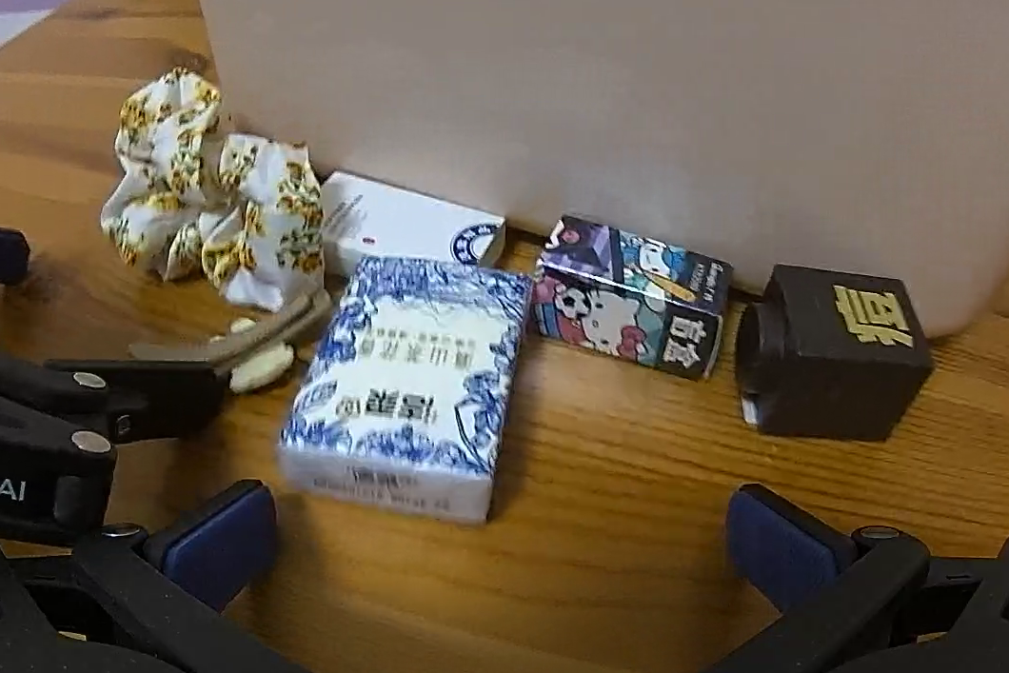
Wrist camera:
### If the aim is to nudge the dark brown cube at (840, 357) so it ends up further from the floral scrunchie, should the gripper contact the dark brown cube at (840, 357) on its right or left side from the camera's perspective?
Left

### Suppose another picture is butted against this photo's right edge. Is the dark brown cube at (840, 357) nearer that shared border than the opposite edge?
Yes

